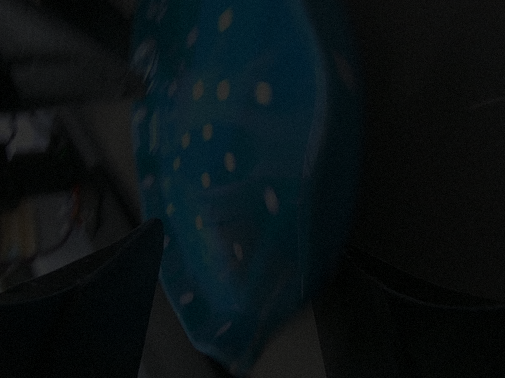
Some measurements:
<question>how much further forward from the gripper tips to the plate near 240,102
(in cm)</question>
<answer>4.4 cm or so.</answer>
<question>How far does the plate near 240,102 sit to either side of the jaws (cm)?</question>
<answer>About 0.4 cm to the right, I think.</answer>
